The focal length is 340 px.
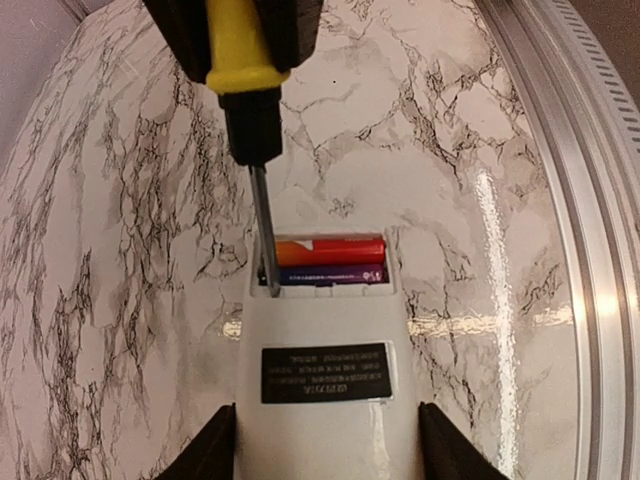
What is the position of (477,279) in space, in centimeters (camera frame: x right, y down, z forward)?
(9.2, 1.9, 19.1)

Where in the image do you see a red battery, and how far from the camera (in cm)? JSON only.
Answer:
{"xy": [330, 251], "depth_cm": 12.1}

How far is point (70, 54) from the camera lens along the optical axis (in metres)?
0.436

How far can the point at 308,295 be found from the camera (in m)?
0.109

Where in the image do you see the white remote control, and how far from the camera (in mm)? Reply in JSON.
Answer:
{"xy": [325, 401], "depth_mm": 86}

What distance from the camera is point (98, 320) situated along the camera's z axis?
0.239 m

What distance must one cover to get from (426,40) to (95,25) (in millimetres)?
621

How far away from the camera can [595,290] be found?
0.558ft

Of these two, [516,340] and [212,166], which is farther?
[212,166]

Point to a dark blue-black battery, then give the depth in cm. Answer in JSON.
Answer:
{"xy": [325, 275], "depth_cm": 11.7}

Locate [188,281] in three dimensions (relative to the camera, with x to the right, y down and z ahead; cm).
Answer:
(-10.0, 2.5, 23.0)

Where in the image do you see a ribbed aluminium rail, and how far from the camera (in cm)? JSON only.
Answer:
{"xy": [565, 200], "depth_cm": 19.1}

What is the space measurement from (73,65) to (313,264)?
0.609m

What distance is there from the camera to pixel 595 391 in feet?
0.497

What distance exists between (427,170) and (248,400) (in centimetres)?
18.6

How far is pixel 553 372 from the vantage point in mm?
163

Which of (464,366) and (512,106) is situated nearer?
(464,366)

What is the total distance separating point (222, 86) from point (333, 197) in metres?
0.167

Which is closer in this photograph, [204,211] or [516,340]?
[516,340]

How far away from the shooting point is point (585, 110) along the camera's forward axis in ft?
0.676

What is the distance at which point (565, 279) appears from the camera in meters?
0.177
